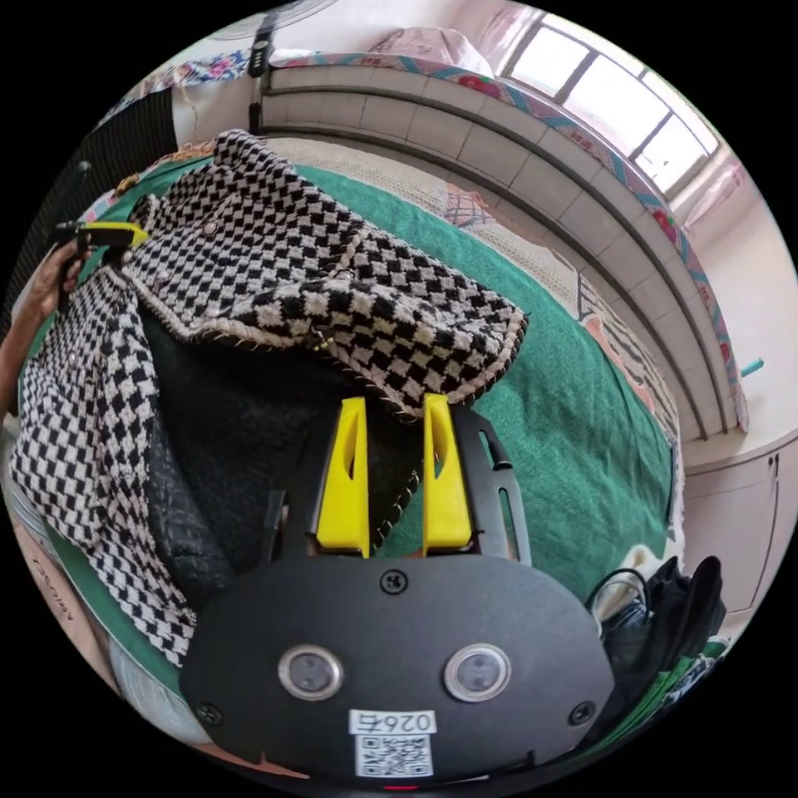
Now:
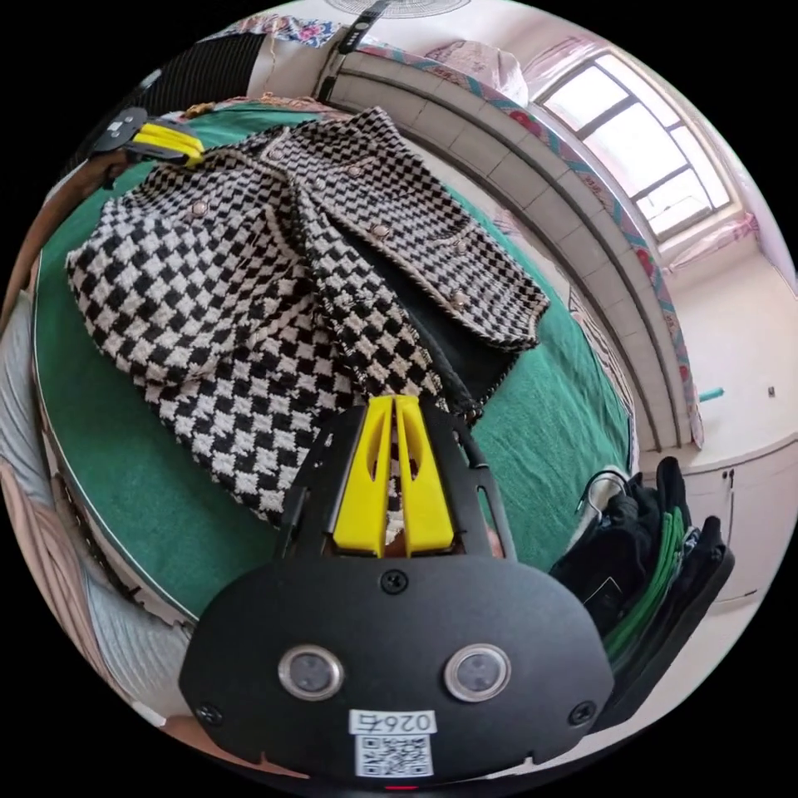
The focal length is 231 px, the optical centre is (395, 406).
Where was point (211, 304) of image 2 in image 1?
[86, 473]
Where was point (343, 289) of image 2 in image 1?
moved
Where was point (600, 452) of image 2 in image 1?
[620, 529]
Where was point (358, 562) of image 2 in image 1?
on the gripper
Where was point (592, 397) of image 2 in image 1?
[612, 453]
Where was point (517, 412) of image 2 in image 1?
hidden
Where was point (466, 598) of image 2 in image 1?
on the gripper
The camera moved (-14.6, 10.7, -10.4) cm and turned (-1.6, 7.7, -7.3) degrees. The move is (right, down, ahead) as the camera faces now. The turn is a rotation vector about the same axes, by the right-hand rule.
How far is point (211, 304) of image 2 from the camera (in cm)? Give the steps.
In image 1: (86, 473)
Lens distortion: too large to triangulate
Depth ≈ 14.5 cm
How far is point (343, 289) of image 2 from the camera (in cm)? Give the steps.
In image 1: it moved, so can't triangulate
Depth ≈ 16.0 cm
